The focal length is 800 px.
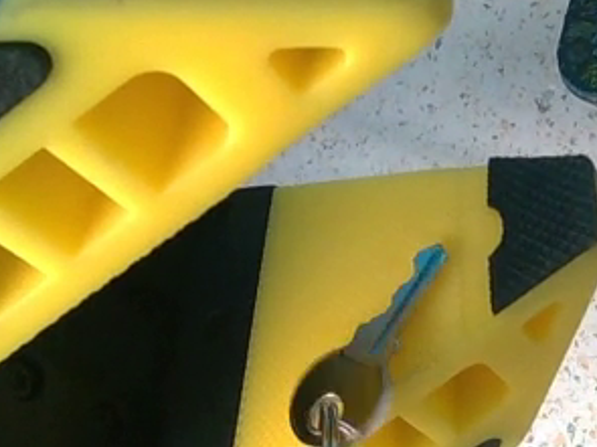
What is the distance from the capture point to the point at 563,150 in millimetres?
279

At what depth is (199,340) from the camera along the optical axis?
0.133m

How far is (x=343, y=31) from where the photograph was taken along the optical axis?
0.068 meters

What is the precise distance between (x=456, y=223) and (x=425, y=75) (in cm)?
24.1

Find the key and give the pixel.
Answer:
[383, 324]

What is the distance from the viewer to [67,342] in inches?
4.80

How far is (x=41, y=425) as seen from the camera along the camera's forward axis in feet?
0.373

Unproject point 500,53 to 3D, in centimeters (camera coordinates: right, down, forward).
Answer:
(8.0, -6.7, 30.7)

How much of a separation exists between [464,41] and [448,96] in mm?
23

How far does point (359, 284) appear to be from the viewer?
114 mm

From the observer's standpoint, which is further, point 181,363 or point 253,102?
point 181,363

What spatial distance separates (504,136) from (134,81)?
24.9 cm

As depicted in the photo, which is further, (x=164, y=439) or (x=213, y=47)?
(x=164, y=439)

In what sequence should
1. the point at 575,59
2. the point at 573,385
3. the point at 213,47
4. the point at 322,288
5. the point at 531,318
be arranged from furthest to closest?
the point at 573,385 > the point at 575,59 > the point at 322,288 > the point at 531,318 > the point at 213,47

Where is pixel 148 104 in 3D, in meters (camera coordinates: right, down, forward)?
(-0.013, -0.011, 0.072)

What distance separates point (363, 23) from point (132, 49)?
20 mm

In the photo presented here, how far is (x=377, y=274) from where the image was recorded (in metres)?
0.113

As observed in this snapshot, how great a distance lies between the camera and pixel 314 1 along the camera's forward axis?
66 millimetres
